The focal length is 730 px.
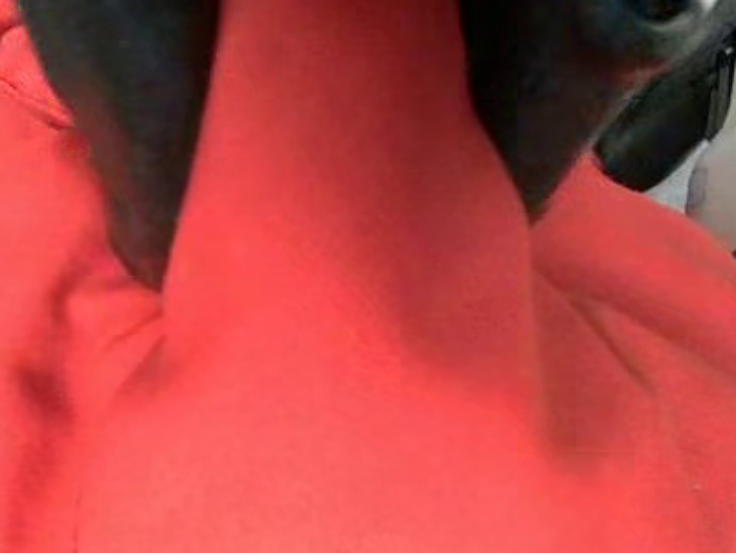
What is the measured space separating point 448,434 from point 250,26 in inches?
1.44

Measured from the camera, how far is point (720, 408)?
0.328ft

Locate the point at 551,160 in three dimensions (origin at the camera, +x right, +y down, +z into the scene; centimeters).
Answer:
(1.6, -1.0, 6.8)

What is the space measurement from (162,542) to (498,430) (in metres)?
0.030

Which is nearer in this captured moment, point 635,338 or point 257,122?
point 257,122

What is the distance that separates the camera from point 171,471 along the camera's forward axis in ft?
0.196

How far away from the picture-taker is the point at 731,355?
0.395 feet

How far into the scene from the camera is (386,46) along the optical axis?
2.32 inches

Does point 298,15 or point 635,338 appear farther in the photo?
point 635,338

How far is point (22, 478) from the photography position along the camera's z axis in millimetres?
83

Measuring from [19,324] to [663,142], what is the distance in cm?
60.1

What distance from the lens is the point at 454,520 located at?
61 mm

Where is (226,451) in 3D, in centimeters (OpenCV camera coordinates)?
(-1.2, 1.4, 5.9)

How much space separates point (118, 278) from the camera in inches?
3.72

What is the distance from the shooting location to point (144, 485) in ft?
0.199

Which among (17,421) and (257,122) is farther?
(17,421)

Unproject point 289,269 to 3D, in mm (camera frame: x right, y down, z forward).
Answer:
(-6, -1, 57)

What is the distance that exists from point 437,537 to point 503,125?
35mm

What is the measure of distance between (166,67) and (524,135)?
0.031 metres

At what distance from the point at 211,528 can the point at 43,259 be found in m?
0.055

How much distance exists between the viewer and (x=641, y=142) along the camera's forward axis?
616 millimetres
